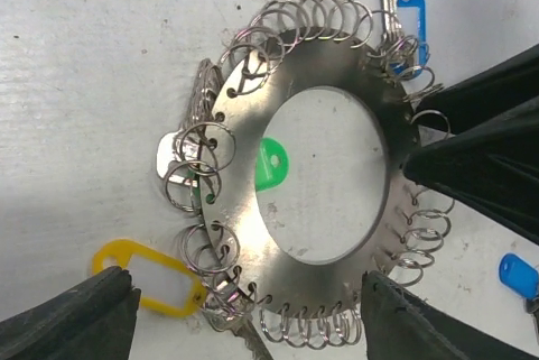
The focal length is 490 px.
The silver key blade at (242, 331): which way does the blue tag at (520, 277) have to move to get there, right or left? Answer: left
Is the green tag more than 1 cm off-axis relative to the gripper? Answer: yes
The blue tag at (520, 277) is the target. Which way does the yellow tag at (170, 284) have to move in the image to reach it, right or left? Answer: right
